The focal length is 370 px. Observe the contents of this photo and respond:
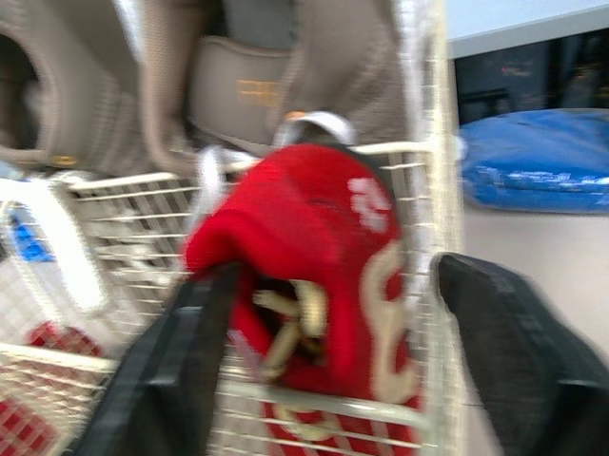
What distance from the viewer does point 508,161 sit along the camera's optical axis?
0.358 meters

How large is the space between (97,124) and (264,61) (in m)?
0.088

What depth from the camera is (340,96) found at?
12.7 centimetres

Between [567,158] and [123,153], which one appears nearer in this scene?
[123,153]

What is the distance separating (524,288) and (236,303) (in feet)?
0.237

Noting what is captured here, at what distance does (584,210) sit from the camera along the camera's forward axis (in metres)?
0.327

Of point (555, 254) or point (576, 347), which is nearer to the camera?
point (576, 347)

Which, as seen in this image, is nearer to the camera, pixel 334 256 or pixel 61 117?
pixel 334 256

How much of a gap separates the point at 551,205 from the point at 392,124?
289 mm

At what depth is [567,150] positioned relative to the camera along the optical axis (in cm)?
35.2

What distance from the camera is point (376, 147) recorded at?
5.01 inches

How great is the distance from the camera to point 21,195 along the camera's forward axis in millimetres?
173

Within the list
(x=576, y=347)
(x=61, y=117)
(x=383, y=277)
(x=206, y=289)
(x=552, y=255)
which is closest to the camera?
(x=576, y=347)

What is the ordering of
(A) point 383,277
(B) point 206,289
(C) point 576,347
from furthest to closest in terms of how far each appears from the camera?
(A) point 383,277, (B) point 206,289, (C) point 576,347

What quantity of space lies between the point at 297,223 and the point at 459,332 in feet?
0.162

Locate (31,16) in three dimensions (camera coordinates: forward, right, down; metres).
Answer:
(0.146, -0.108, -0.086)

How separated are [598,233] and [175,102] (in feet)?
1.153

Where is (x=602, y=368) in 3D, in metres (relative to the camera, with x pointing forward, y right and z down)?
(0.060, 0.049, 0.022)

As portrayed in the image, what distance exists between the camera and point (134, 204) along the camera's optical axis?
197 millimetres

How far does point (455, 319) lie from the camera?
97 millimetres

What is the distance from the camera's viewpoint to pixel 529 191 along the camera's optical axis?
1.132ft

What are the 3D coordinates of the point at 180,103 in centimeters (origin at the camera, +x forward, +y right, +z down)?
(14.3, -4.8, -5.0)

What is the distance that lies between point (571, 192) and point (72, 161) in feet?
1.259
